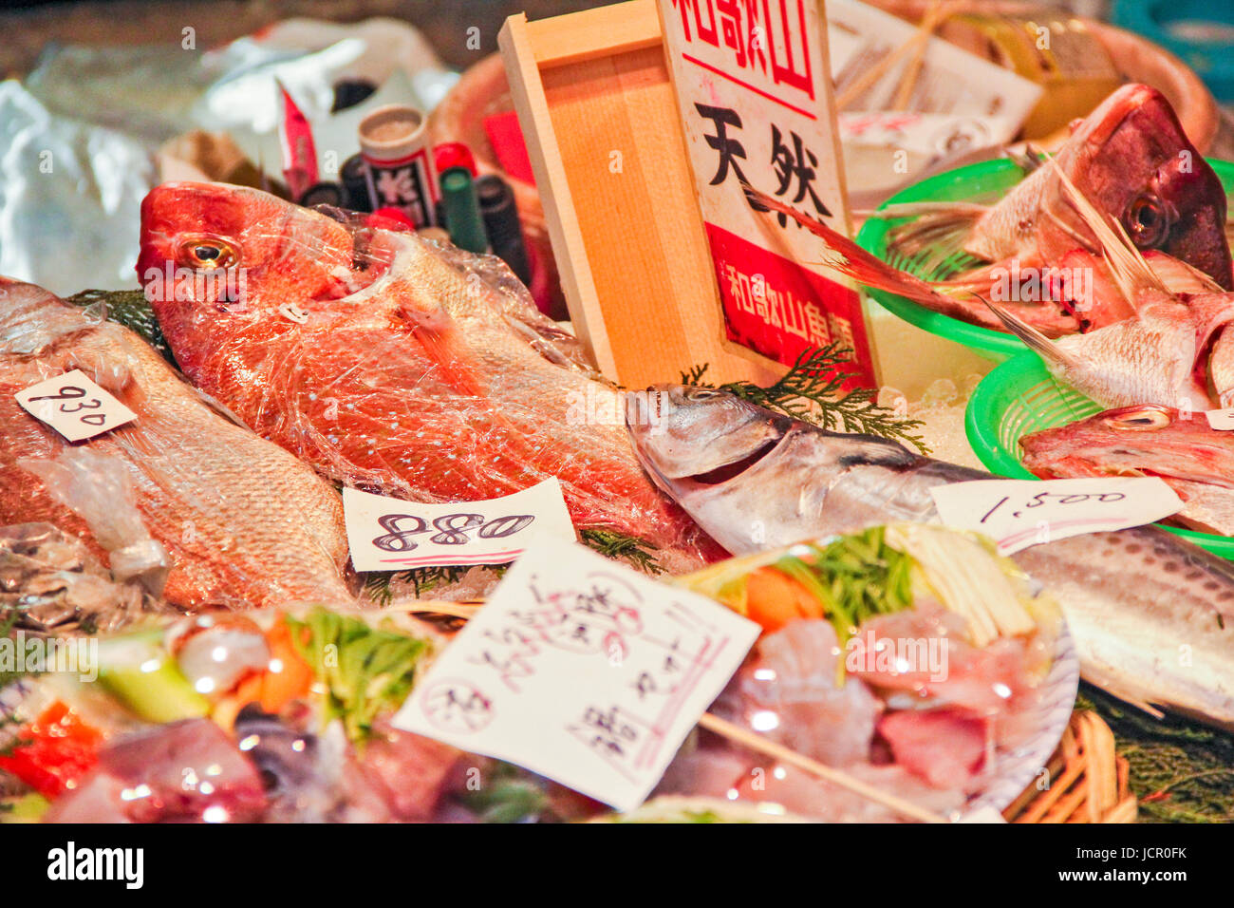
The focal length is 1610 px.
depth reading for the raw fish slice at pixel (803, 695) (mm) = 665
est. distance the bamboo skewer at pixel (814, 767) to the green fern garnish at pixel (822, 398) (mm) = 345
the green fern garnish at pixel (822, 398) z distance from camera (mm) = 955
